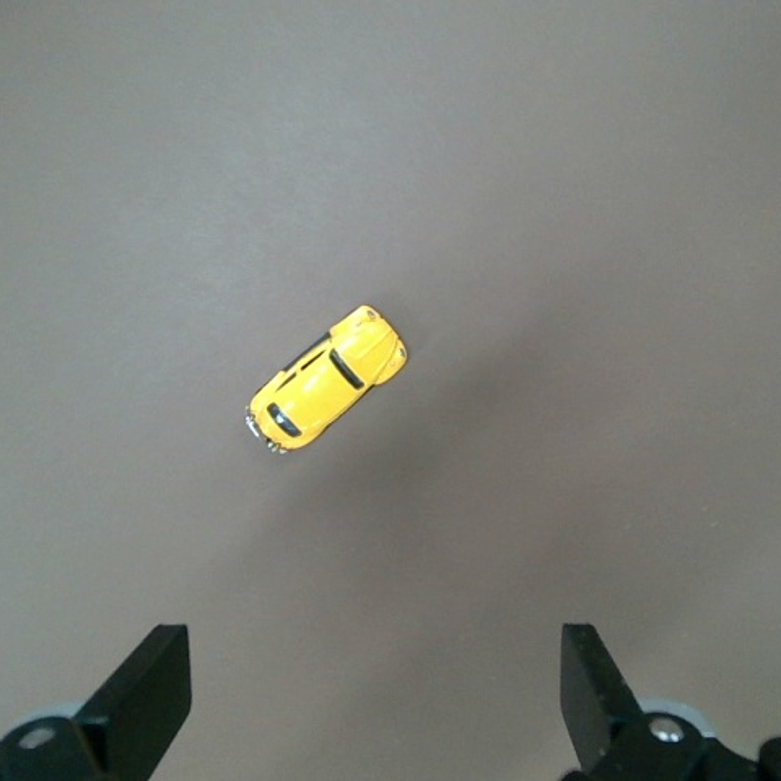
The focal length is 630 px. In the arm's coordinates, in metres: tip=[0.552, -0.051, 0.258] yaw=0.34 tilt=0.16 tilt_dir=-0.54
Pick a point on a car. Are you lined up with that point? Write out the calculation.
Car: pixel (326, 379)
Going straight down, the gripper lands at: (359, 407)
Offset right in the picture ~ -0.019 m
Offset up in the picture ~ 0.025 m
Picture right, in the arm's axes = (cos(yaw), sin(yaw)) = (cos(0.34), sin(0.34)) = (0.943, 0.333)
Picture up, in the arm's axes = (-sin(yaw), cos(yaw)) = (-0.333, 0.943)
Move = offset right * picture right + offset up * picture up = -0.019 * (0.943, 0.333) + 0.025 * (-0.333, 0.943) = (-0.026, 0.017) m
Goal = tip + move = (0.552, -0.051) + (-0.026, 0.017) = (0.526, -0.034) m
Distance to move = sqrt((-0.026)**2 + 0.017**2) = 0.031 m
Lined up (within 0.02 m)? 0.031 >= 0.02, so no
